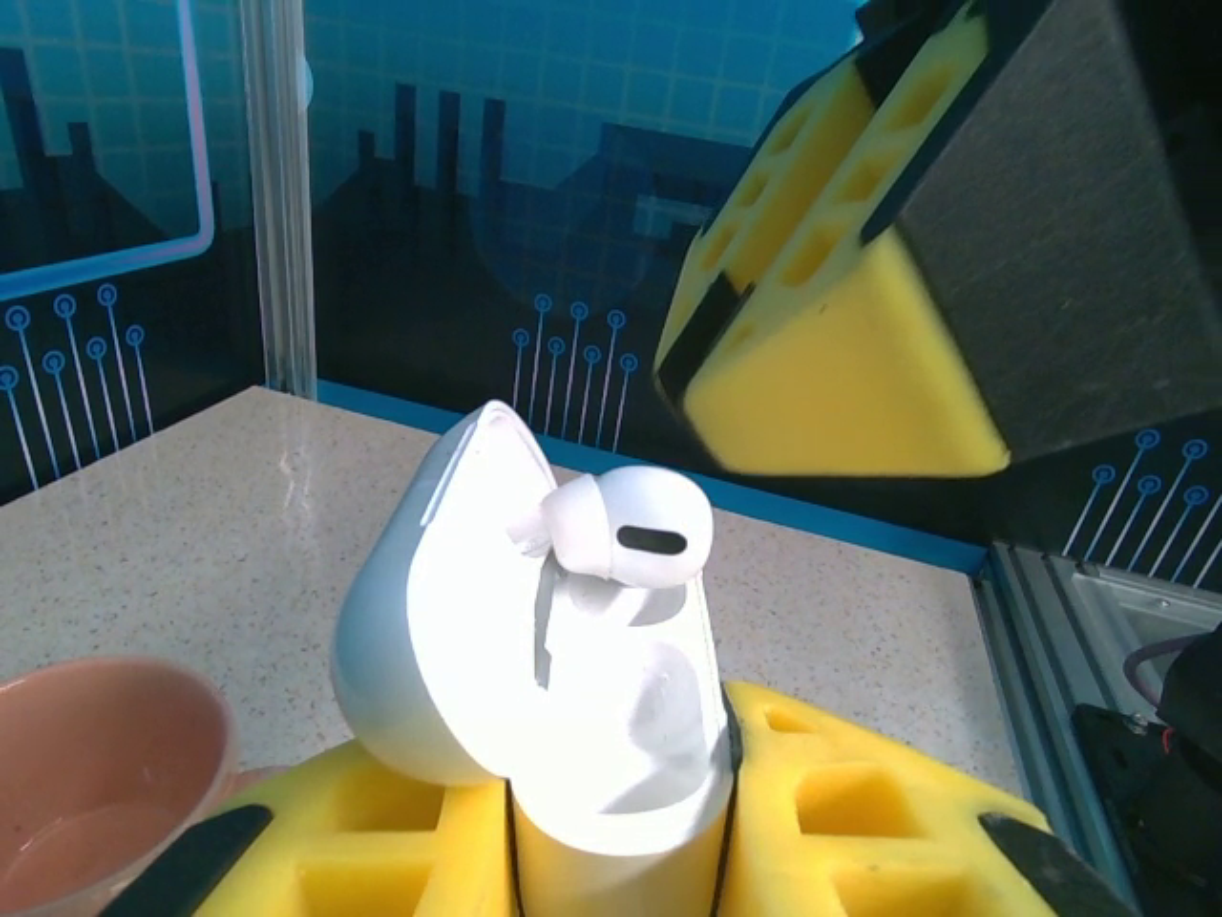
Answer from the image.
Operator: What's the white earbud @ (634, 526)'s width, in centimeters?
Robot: 1.3
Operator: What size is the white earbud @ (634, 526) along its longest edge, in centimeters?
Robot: 2.4
